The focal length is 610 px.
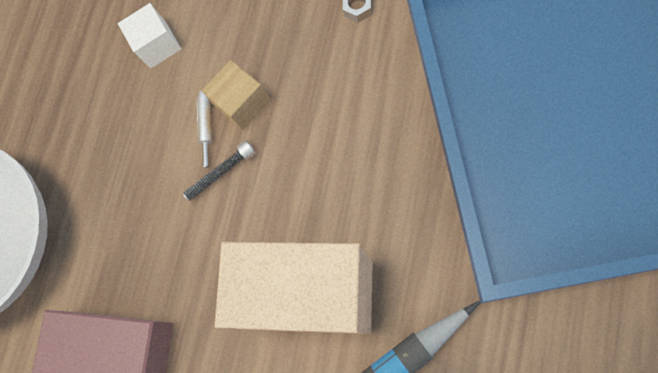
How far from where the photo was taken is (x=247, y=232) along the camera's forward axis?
39.9 centimetres

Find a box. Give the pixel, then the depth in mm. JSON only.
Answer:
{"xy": [295, 287], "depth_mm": 307}

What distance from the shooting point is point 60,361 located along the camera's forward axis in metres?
0.364

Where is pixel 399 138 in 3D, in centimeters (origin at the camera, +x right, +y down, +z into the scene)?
(4.6, -3.1, 39.8)

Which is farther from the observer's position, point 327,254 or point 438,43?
point 438,43

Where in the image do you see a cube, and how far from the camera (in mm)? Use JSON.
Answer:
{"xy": [237, 94], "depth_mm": 393}

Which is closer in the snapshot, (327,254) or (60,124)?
(327,254)

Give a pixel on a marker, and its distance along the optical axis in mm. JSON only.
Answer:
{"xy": [420, 345], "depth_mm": 347}

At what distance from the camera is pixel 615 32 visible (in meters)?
0.389

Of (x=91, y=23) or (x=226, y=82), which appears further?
(x=91, y=23)

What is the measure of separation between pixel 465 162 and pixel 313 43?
0.136m

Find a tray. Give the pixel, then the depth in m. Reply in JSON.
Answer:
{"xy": [547, 135], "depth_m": 0.380}

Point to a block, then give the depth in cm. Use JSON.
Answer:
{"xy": [101, 344], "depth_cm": 36.2}

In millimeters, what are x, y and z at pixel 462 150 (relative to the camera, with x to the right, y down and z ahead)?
(85, -23, 386)

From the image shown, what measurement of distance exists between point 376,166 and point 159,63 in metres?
0.178

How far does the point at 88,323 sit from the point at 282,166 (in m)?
0.155

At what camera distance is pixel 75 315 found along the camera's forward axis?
36.9 centimetres

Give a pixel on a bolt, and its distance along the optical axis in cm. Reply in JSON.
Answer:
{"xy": [220, 169], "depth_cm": 40.4}

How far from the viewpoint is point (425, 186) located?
38.7 cm

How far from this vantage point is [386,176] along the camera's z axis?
393 millimetres

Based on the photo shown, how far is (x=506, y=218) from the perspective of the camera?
37.2cm

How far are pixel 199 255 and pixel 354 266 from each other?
0.137 metres

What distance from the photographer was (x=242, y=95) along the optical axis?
1.286 ft
